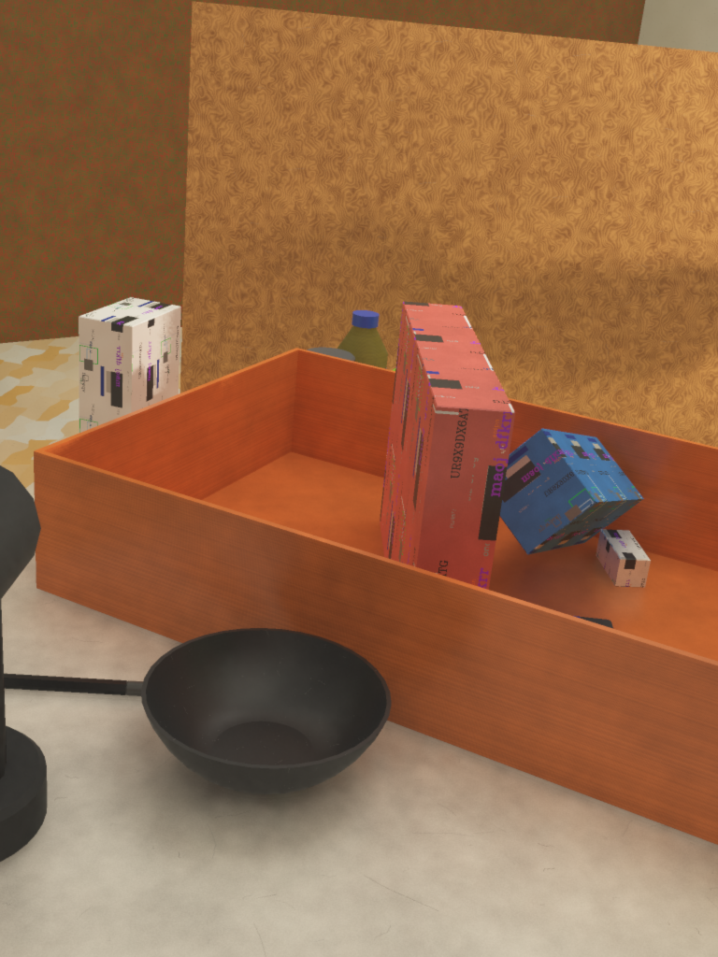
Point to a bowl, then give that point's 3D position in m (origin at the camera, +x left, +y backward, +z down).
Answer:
[265, 707], at (0.065, -0.779, 0.159)

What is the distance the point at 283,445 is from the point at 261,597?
0.433m

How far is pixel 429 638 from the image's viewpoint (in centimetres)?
75.0

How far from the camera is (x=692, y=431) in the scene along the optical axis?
1.522 meters

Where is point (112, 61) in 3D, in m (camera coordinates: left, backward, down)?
(0.766, -3.494, -1.299)

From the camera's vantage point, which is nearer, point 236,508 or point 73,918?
point 73,918

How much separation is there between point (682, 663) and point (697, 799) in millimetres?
92

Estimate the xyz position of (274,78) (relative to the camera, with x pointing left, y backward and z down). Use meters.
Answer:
(0.106, -1.411, -0.502)

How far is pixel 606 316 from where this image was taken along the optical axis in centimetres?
147.7

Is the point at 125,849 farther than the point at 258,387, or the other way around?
the point at 258,387

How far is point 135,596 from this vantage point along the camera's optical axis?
2.841 feet

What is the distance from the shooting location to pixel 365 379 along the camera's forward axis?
3.840ft

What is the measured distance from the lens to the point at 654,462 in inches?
41.39

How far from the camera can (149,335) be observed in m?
1.069

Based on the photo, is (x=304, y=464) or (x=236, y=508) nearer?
(x=236, y=508)

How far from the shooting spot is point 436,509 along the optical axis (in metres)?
0.768

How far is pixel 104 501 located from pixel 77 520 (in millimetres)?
35

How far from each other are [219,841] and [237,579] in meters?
0.207
